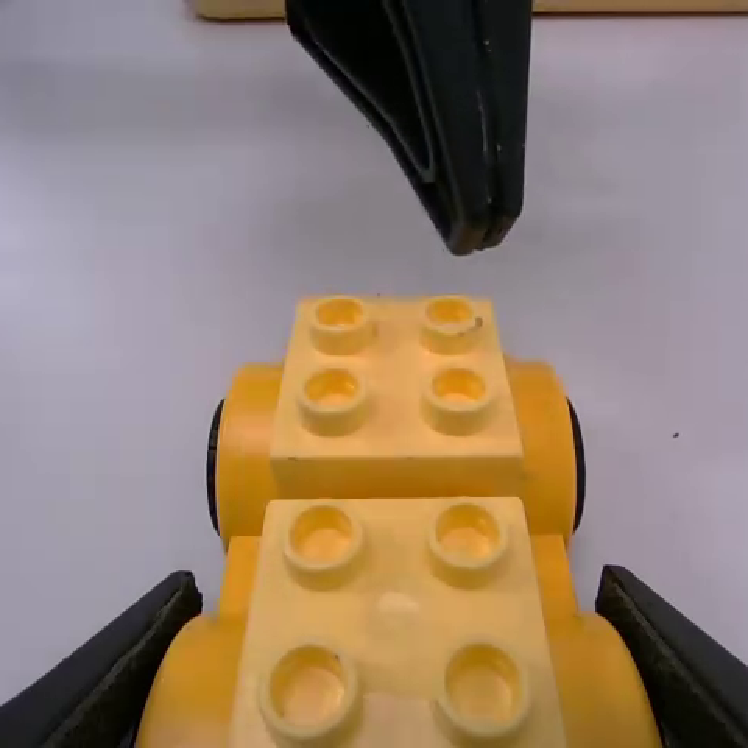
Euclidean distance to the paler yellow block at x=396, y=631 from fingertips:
29 millimetres
